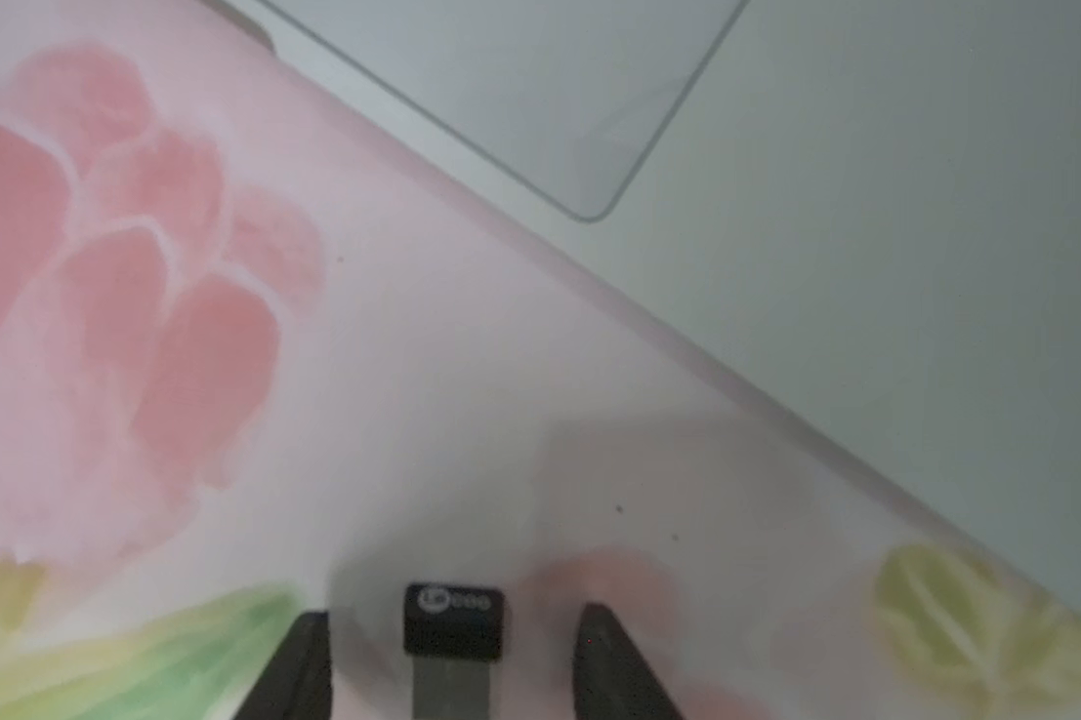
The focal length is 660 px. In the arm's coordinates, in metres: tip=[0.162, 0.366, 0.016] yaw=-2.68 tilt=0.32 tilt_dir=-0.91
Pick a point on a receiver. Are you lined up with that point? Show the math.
Receiver: at (451, 620)
Where the gripper would land: (450, 647)
Offset right in the picture ≈ 0.000 m
Offset up in the picture ≈ 0.004 m
Picture right, in the arm's axes = (cos(yaw), sin(yaw)) = (cos(-2.68), sin(-2.68)) = (-0.895, -0.445)
Picture up, in the arm's axes = (-sin(yaw), cos(yaw)) = (0.445, -0.895)
Move = offset right × picture right + offset up × picture up = 0.000 × (-0.895, -0.445) + 0.004 × (0.445, -0.895) = (0.002, -0.004) m
Target = tip + move = (0.162, 0.366) + (0.002, -0.004) = (0.164, 0.362) m
Length of the move = √(0.002² + (-0.004)²) = 0.004 m
Lined up (within 0.02 m)? 0.004 < 0.02, so yes
